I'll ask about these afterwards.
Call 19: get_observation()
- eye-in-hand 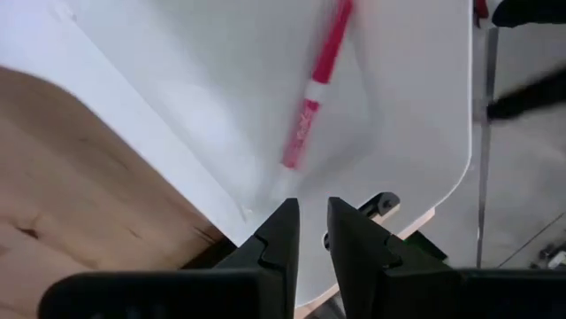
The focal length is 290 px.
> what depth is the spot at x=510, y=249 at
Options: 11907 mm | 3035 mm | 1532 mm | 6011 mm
3035 mm
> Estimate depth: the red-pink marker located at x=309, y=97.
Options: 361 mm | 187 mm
187 mm
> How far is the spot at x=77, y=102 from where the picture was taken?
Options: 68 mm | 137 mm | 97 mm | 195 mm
137 mm
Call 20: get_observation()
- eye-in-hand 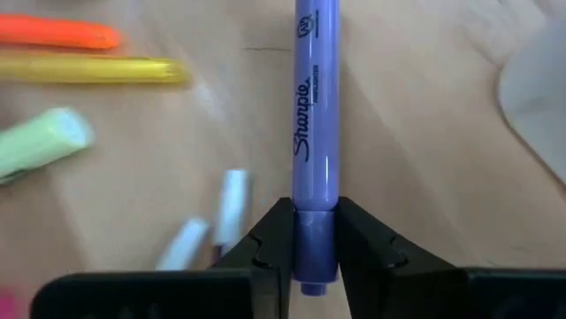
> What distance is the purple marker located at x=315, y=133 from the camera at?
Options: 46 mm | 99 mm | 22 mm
99 mm
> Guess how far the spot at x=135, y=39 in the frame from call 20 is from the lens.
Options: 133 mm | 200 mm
133 mm
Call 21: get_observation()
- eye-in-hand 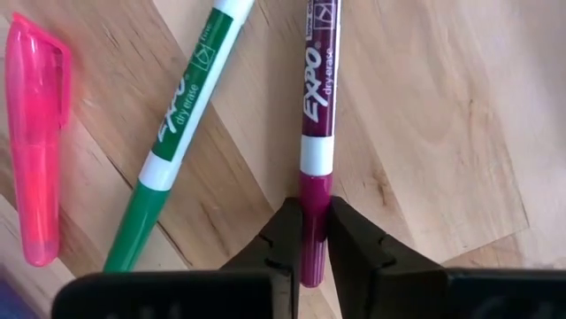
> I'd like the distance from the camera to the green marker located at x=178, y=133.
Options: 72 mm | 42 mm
72 mm
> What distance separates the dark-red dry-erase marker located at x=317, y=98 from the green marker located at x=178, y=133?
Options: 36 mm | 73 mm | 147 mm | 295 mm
36 mm
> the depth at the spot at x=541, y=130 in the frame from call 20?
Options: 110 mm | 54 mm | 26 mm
110 mm
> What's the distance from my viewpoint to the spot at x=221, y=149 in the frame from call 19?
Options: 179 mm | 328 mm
179 mm
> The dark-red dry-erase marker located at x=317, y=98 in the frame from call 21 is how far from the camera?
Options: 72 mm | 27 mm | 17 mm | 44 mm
72 mm
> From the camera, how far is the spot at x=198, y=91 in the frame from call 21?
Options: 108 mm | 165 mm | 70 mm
70 mm
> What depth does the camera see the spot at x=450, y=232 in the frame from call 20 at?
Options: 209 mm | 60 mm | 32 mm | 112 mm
112 mm
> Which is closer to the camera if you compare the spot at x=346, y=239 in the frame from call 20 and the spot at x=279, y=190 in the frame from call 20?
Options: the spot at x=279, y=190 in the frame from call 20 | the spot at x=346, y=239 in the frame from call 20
the spot at x=346, y=239 in the frame from call 20
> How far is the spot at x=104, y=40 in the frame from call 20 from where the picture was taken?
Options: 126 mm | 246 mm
126 mm
